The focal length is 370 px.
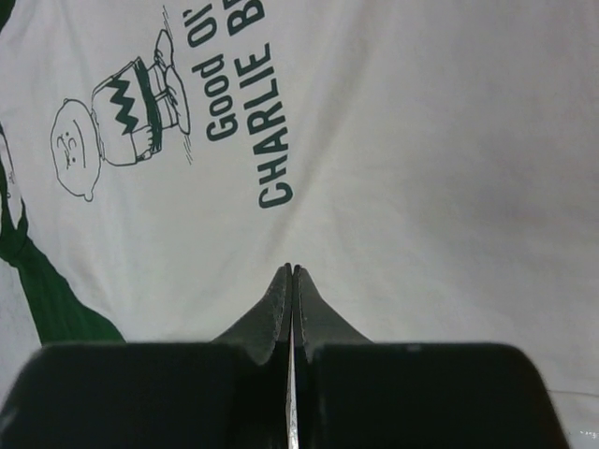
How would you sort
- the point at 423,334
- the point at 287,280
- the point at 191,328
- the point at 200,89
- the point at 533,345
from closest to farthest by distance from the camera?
the point at 287,280
the point at 533,345
the point at 423,334
the point at 200,89
the point at 191,328

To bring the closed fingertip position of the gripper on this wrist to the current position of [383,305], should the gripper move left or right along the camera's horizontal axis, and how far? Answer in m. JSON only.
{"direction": "right", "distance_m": 0.053}

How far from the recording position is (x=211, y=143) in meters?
0.27

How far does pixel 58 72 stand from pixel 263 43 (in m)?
0.26

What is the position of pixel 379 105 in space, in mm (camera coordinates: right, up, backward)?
(45, 67, -202)

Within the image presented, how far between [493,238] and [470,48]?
93 millimetres

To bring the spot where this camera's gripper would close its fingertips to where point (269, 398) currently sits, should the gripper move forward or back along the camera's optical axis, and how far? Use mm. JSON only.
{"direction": "back", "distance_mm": 98}

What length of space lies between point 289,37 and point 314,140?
0.215 ft

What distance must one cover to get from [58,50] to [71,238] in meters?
0.20

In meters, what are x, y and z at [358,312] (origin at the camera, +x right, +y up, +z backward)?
(0.038, -0.054, -0.227)

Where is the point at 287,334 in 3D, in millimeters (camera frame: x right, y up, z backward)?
(-2, -25, -84)

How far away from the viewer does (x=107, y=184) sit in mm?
351

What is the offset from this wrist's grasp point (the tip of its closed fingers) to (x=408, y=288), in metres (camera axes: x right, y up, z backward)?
(0.065, -0.015, -0.059)

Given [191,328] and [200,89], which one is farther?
[191,328]

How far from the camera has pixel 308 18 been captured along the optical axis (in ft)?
0.71

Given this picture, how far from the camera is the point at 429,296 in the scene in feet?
0.66

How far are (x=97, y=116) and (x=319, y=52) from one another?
239mm

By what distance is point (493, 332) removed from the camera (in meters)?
0.19

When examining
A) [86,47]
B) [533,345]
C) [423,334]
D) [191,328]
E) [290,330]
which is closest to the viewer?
[290,330]

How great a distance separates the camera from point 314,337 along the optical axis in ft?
0.26

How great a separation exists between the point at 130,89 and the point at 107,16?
2.73 inches

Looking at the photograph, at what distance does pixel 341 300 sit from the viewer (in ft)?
0.76

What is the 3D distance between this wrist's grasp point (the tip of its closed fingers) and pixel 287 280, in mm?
21

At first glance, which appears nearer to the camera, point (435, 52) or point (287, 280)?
point (287, 280)

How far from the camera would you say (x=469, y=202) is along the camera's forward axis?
0.18m

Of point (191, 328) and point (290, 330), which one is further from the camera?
point (191, 328)

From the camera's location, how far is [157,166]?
0.31 meters
